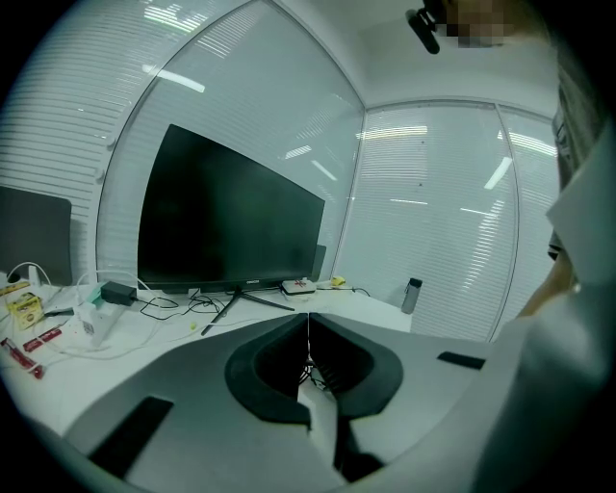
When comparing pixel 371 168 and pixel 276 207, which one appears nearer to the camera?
pixel 276 207

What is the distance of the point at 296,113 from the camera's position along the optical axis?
58.7cm

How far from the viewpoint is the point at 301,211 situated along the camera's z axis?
0.557 meters

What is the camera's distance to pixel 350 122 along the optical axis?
0.939 metres

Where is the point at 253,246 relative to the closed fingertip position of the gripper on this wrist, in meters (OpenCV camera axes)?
(-0.172, -0.047, 0.313)

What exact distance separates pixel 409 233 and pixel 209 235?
3.362 ft

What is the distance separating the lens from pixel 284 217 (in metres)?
0.495

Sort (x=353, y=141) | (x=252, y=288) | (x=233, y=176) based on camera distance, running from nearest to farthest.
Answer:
(x=233, y=176)
(x=252, y=288)
(x=353, y=141)

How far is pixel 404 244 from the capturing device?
833mm

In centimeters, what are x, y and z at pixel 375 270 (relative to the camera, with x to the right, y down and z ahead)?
(46.8, 17.5, 93.9)

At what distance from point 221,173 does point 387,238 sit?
97.2 centimetres

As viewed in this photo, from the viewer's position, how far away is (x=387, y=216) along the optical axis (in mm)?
919

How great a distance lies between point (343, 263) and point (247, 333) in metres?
1.092

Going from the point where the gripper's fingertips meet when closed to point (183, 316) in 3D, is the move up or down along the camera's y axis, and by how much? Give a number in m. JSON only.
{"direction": "down", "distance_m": 0.144}

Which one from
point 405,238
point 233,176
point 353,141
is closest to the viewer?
point 233,176

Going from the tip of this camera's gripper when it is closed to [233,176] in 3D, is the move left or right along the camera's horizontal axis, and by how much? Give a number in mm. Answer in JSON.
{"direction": "left", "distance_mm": 201}

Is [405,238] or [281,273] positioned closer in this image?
[281,273]

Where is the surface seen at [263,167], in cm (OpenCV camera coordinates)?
(-13.3, -23.2, 39.3)

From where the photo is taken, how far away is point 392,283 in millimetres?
858

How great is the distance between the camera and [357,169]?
1091 millimetres

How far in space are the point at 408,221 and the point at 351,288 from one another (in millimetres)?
590

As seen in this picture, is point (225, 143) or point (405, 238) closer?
point (225, 143)

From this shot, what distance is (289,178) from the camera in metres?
0.661

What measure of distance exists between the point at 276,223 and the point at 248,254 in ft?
0.448

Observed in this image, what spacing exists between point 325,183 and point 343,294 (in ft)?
2.277

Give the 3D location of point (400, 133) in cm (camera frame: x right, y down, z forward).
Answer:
(73.3, -87.9, 86.0)

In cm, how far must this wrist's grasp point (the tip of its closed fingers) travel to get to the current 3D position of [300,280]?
59.5
